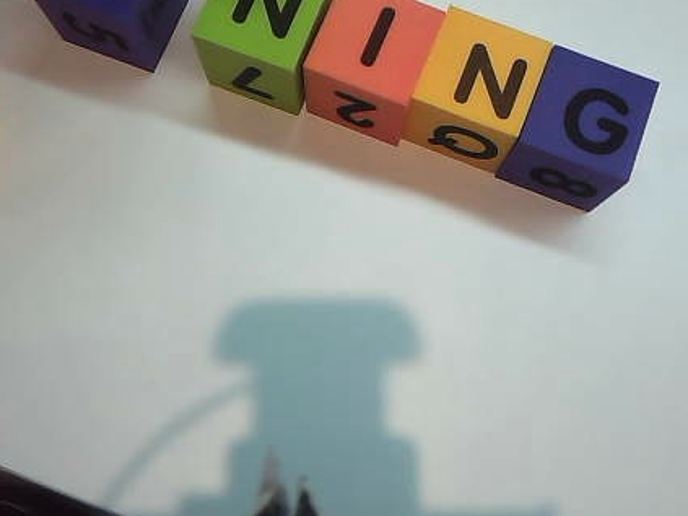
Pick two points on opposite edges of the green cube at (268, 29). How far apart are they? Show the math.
True span ≈ 5.1 cm
Opposite edges: (203, 6), (309, 44)
Span in the image = √((309 - 203)² + (44 - 6)²) = 113 px
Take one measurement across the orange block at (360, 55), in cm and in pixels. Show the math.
True span ≈ 4.9 cm
Opposite edges: (315, 38), (417, 77)
Span in the image = √((417 - 315)² + (77 - 38)²) = 109 px
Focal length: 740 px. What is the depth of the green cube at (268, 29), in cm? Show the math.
Distance = focal length · true span / span in the image = 740 · 5.1 / 113 = 33.4 cm
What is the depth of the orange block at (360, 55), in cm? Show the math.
Distance = focal length · true span / span in the image = 740 · 4.9 / 109 = 33.3 cm
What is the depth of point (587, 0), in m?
0.405
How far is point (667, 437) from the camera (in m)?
0.348
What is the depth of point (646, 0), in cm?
40.6
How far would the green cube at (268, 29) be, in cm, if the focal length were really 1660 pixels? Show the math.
Distance = focal length · true span / span in the image = 1660 · 5.1 / 113 = 74.9 cm
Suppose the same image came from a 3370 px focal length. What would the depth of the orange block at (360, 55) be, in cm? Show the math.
Distance = focal length · true span / span in the image = 3370 · 4.9 / 109 = 151.5 cm
